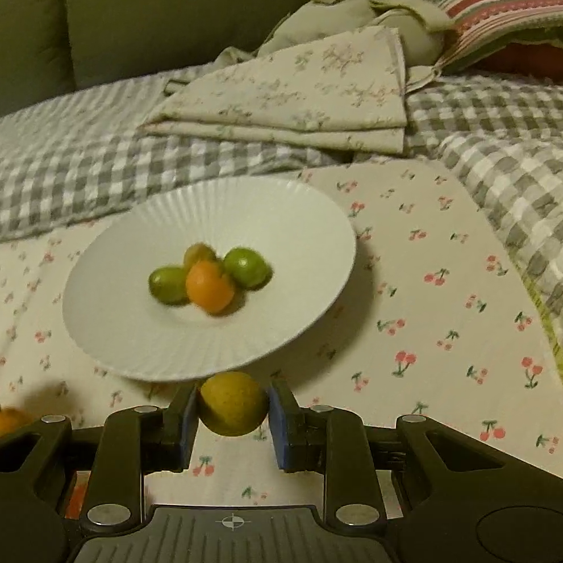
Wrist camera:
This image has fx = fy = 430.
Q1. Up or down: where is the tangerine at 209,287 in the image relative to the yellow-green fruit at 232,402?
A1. up

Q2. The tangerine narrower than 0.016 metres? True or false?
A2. False

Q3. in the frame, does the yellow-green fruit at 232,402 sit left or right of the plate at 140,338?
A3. right

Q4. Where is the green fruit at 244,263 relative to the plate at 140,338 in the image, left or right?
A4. right

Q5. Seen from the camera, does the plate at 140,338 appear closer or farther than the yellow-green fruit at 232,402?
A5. farther

